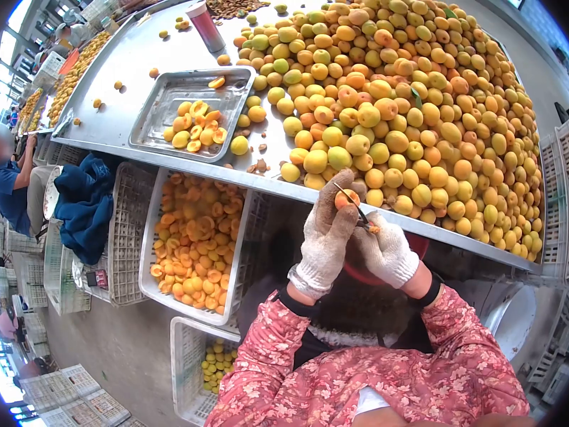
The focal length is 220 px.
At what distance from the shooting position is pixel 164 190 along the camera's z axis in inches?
25.50

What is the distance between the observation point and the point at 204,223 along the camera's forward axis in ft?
1.97

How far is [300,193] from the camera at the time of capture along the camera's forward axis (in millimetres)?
382

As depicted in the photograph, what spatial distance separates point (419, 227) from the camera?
13.56 inches

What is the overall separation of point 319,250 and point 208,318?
17.69 inches

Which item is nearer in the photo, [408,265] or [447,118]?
[408,265]

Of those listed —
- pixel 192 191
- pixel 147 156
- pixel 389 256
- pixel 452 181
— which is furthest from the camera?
pixel 192 191

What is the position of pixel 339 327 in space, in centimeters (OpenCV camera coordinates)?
(19.6, 40.4, 68.5)

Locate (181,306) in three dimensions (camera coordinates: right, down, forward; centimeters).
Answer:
(-31.7, 28.6, 57.2)

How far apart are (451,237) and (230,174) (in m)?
0.45

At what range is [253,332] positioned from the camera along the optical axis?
1.014 ft

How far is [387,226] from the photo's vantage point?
27.2cm

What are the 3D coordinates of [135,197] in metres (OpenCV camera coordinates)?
(-0.551, -0.058, 0.672)

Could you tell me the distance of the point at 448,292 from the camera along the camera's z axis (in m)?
0.26

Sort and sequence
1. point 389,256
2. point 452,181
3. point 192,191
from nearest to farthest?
point 389,256 < point 452,181 < point 192,191

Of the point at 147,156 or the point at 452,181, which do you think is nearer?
the point at 452,181

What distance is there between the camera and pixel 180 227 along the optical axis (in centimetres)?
66.3

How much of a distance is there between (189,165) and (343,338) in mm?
639

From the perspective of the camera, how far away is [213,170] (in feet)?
1.36

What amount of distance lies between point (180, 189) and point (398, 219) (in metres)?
0.68

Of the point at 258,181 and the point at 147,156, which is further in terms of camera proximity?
the point at 147,156

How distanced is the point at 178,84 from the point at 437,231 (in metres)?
0.76

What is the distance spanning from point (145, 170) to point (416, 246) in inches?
37.31
